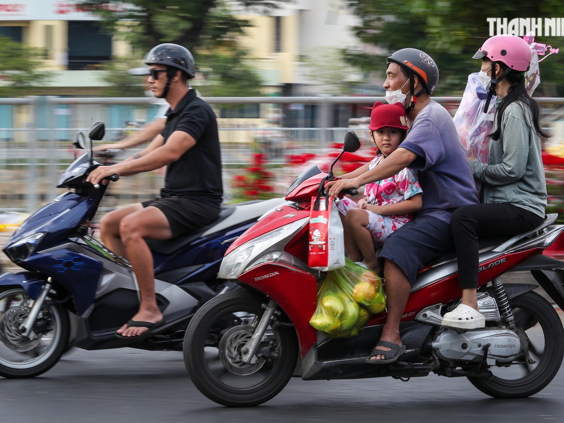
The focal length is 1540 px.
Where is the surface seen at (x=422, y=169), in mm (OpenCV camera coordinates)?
(711, -211, 7813)

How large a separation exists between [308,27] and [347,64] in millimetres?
28269

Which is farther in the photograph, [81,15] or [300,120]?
[81,15]

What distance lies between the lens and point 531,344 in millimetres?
8368

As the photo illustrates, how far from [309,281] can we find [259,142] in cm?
780

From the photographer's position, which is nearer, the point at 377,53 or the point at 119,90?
the point at 377,53

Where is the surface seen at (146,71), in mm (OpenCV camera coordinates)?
(-814, -839, 9257)

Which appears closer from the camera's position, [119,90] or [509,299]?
[509,299]

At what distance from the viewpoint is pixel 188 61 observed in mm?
9265

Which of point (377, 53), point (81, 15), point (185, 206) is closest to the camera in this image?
point (185, 206)

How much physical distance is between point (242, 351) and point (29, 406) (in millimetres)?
1161

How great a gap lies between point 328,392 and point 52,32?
56404 mm

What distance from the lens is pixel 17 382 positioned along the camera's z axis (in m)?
8.79

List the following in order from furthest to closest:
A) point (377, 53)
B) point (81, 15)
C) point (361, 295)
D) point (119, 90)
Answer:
point (81, 15)
point (119, 90)
point (377, 53)
point (361, 295)

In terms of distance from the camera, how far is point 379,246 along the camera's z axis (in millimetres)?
8149

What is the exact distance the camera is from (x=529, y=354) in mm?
8447

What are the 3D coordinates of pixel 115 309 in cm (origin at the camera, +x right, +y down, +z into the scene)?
(-96, 56, 891)

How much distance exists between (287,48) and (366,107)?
148ft

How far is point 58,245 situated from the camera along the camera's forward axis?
8757 mm

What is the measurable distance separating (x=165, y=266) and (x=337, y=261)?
1977 mm

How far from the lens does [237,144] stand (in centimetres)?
1550

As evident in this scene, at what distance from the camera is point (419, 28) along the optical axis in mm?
27377

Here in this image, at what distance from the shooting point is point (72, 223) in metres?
8.89
